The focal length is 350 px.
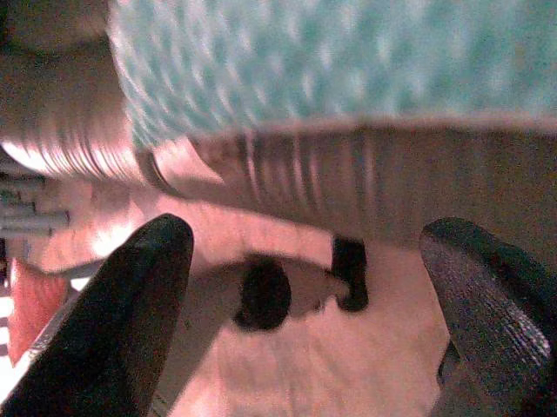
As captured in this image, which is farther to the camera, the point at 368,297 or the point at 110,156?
the point at 368,297

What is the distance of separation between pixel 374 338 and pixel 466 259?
2.310 feet

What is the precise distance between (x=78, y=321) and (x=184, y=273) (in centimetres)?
4.0

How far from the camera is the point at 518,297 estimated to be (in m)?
0.063

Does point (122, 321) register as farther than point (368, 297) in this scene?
No

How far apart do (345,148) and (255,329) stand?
268mm

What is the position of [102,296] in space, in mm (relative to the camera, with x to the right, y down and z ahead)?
(-32, 17, 63)

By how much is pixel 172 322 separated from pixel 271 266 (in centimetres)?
37.0

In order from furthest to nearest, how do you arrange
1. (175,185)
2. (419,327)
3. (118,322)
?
1. (419,327)
2. (175,185)
3. (118,322)

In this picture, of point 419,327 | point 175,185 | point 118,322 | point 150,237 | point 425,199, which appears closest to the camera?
point 118,322

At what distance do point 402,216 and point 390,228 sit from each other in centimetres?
1.4

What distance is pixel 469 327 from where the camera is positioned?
7.9cm

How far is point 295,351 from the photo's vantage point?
82.0 cm

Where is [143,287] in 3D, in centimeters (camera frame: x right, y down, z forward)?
(-2.6, 1.6, 6.7)

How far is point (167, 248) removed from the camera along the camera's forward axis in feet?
0.267

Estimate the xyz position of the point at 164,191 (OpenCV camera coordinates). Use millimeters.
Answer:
(-127, -15, 392)

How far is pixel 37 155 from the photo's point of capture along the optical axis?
0.567 m

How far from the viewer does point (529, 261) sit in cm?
7.1

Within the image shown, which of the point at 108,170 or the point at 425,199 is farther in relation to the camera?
the point at 108,170

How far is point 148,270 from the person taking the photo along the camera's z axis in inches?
2.76

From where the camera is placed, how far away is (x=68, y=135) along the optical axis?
1.629ft

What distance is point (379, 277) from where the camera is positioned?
698 millimetres

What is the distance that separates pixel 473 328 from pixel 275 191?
202mm
